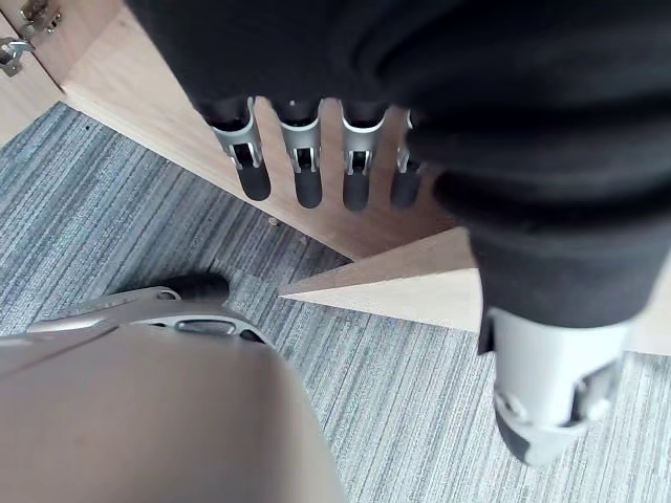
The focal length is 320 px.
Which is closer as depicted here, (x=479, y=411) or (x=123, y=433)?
(x=123, y=433)

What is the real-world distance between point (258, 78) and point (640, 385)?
3.890 feet

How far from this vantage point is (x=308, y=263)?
23.96 inches

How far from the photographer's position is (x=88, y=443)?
110 mm

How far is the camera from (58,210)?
0.492 metres

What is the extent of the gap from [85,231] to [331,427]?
0.527 metres

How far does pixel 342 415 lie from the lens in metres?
0.594

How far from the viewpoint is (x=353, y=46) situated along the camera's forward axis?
0.162 ft

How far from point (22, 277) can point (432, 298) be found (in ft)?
1.981

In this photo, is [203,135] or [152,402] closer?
[152,402]

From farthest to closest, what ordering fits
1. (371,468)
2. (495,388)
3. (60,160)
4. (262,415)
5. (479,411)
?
(479,411) → (371,468) → (60,160) → (262,415) → (495,388)

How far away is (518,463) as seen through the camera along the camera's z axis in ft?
2.302

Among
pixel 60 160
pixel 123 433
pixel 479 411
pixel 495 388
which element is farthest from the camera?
pixel 479 411

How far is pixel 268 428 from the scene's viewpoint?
138 millimetres

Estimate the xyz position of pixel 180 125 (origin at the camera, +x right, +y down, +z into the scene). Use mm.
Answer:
(-258, -212, 501)

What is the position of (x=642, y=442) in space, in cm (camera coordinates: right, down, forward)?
(77.8, 47.9, 82.7)

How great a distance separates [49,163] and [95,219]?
0.108 metres

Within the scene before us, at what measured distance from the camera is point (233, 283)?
560 mm

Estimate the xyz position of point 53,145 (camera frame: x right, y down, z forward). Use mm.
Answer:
(-459, -181, 499)

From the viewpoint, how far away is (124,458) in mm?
107

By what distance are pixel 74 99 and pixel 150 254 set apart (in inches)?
9.88

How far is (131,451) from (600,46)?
0.154 m

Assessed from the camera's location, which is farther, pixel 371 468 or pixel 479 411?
pixel 479 411
